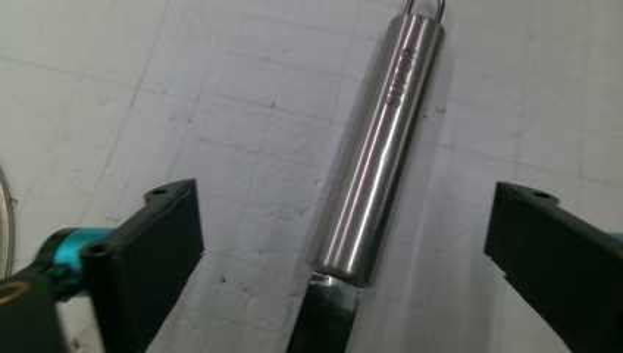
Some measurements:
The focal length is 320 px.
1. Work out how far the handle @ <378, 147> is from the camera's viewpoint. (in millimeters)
108
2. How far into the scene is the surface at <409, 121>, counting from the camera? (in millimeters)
112
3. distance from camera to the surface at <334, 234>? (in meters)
0.099
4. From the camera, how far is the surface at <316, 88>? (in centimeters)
12.8
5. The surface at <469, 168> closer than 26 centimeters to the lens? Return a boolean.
true
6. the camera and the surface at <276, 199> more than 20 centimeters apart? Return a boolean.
false
